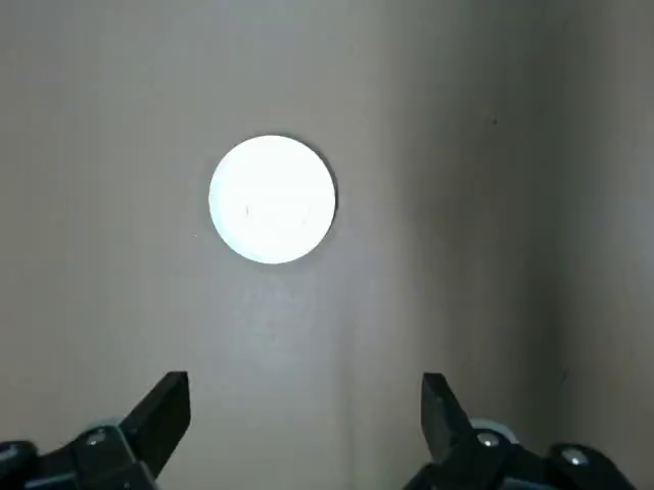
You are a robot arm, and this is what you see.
In the real scene, the plain dish at (273, 200) and point (613, 393) are separated by 59.7 centimetres, point to point.
The camera is separated from the plain dish at (273, 200) by 59.0 centimetres.
The range from the camera to point (281, 399) is 62.8 centimetres.
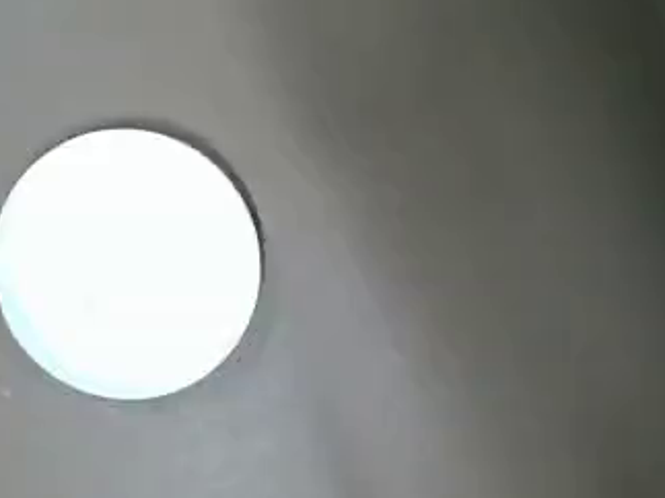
In the real scene, the white disc at (126, 262) and point (73, 354) are separated by 7.7 centimetres, point to point.
The camera is separated from point (73, 354) by 54.8 centimetres.
The range from the camera to the white disc at (126, 262) is 55.0 centimetres.
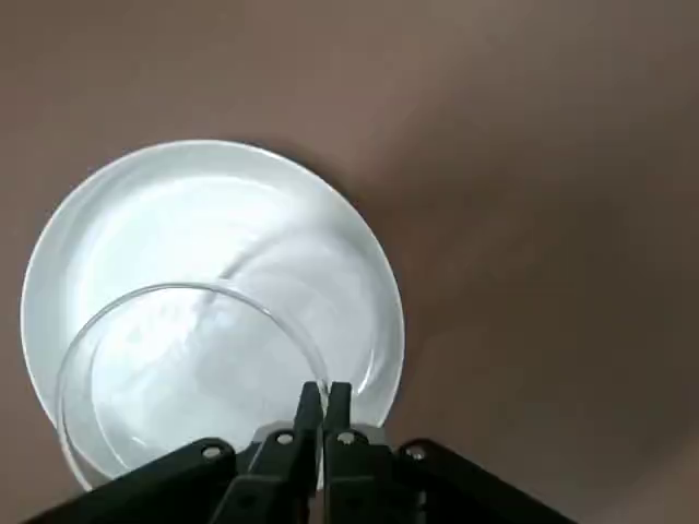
In the real scene, the white disc at (218, 218) and point (116, 34) are separated by 10.1 centimetres, point to point.
The camera is separated from point (116, 34) by 20.2 centimetres.
The range from the camera to point (72, 257) is 20.1 centimetres.
